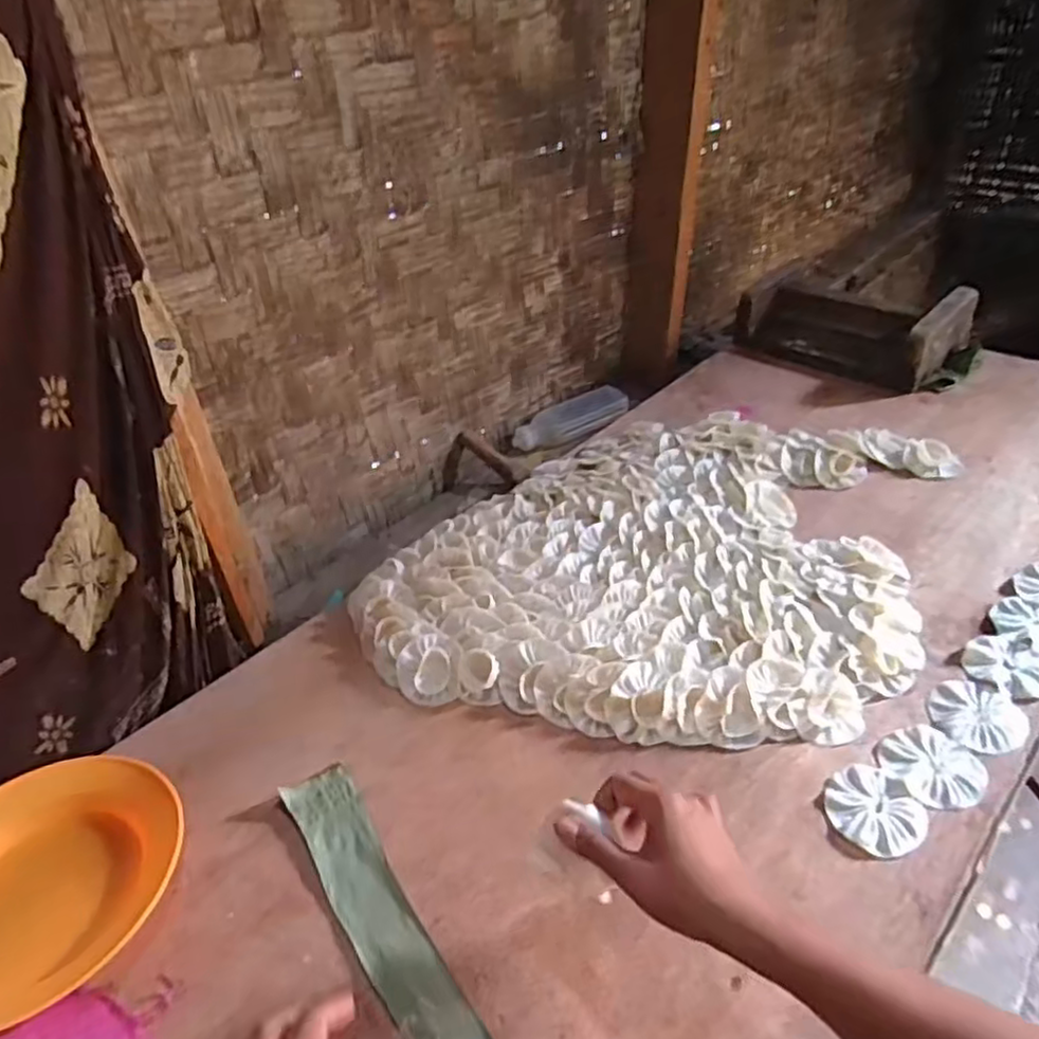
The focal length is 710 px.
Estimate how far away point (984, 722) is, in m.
0.654
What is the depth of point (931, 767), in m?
0.620
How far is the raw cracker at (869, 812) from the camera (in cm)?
59.6
